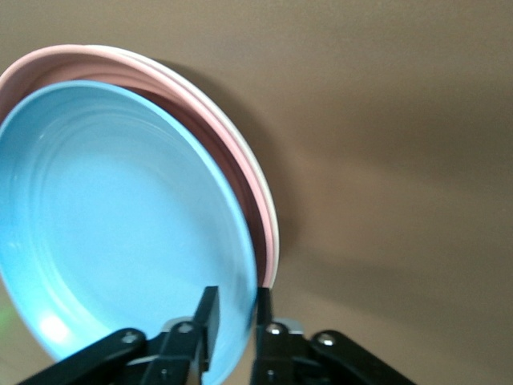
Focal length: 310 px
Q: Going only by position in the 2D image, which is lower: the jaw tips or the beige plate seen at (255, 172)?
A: The jaw tips
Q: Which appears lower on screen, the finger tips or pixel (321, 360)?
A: Pixel (321, 360)
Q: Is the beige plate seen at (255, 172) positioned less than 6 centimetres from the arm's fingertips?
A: No
